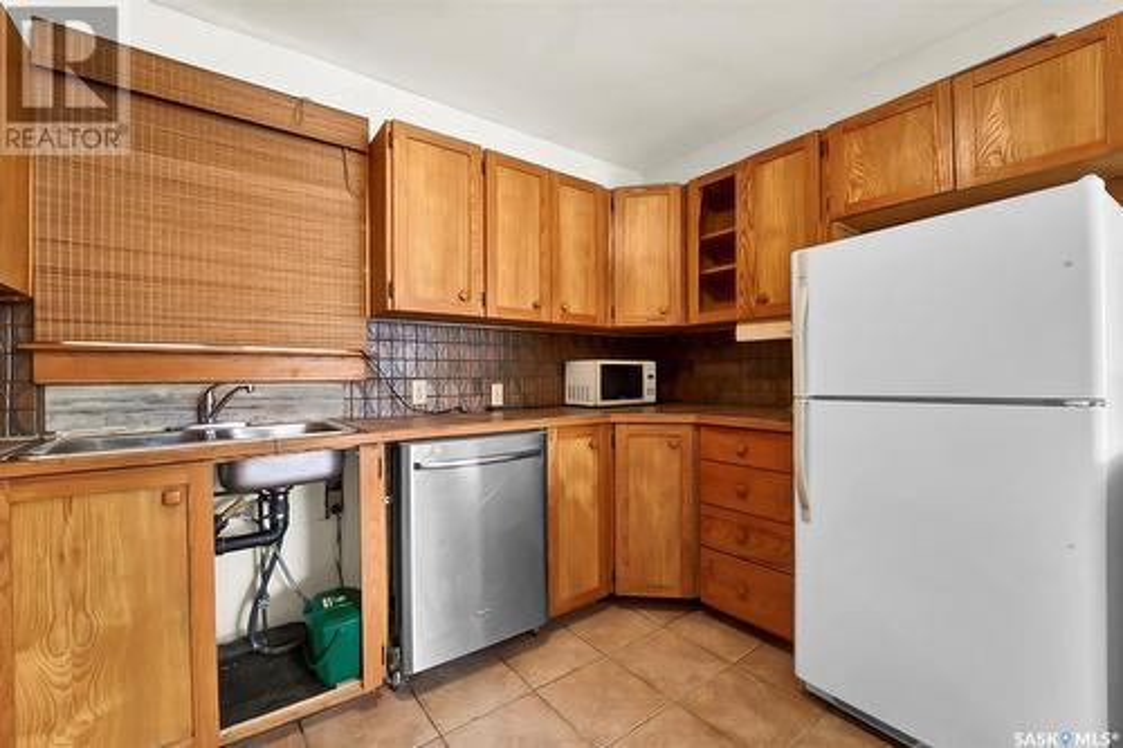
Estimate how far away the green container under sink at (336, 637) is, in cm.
155.8
